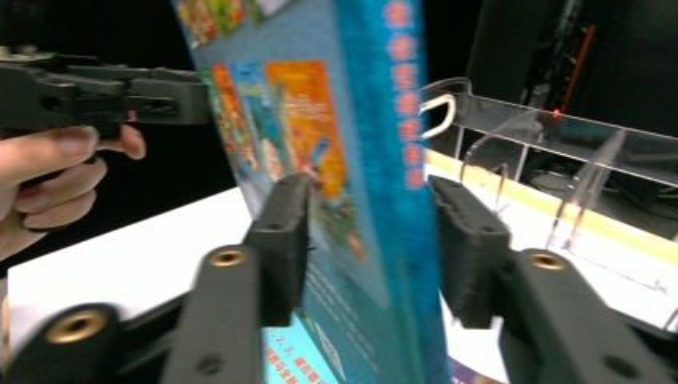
> The point at (446, 293) — depth? Roughly is fine.
Roughly 3 inches.
> Find the depth of the point at (571, 144). Roughly is fine.
Roughly 14 inches from the viewpoint.
> What's the 3D distance the point at (571, 144) to the point at (366, 349)? Roughly is fine.
Estimated: 13 inches.
> Is the point at (366, 349) nearer to the point the photo was taken from than the point at (410, 104)? Write 1 for yes and 0 for no.
0
> Is the point at (501, 127) or is the point at (480, 279) the farther one from the camera?
the point at (501, 127)
> How far is the point at (187, 141) from me, looking through this camera? Roughly is fine.
I'd estimate 44 inches.
> what's the real distance the point at (446, 293) to the point at (501, 127)
Roughly is fine.
Around 14 inches, point to point.
> How far are the point at (410, 104) and the point at (187, 141) from each other? Roughly is fine.
It comes to 46 inches.
